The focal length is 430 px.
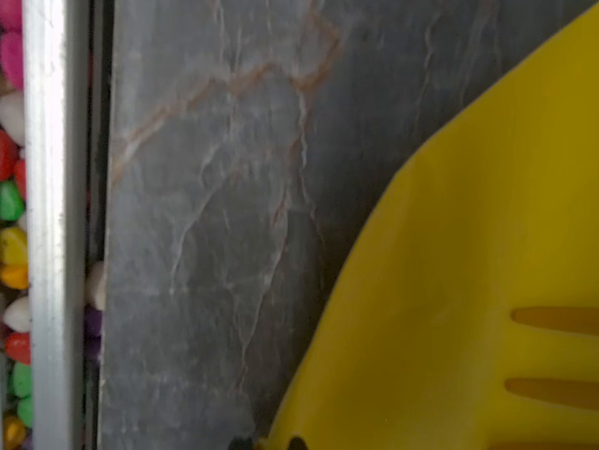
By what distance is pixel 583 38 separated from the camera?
98mm

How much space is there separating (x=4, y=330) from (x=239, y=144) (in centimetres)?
7.8

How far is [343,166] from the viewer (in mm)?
100

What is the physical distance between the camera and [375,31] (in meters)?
0.09

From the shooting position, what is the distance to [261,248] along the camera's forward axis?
0.10 m

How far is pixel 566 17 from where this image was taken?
0.10m

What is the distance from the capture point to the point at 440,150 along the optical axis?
0.10 meters

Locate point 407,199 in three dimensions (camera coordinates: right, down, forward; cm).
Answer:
(2.5, -0.6, 10.3)

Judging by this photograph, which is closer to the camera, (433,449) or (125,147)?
(125,147)

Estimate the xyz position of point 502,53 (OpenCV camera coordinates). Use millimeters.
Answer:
(44, -36, 98)

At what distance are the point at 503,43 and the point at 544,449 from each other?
0.11 m

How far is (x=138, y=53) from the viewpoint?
0.09m

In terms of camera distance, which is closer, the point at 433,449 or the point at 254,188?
the point at 254,188

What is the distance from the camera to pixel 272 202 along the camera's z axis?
0.329 ft

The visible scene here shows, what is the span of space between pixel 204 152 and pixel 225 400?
6.3 centimetres

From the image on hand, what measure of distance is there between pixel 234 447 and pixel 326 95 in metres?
0.07

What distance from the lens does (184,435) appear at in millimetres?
116

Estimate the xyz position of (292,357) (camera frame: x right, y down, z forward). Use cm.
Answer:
(-0.2, 3.3, 11.4)

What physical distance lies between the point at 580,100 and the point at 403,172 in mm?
42

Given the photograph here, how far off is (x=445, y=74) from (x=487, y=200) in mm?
30
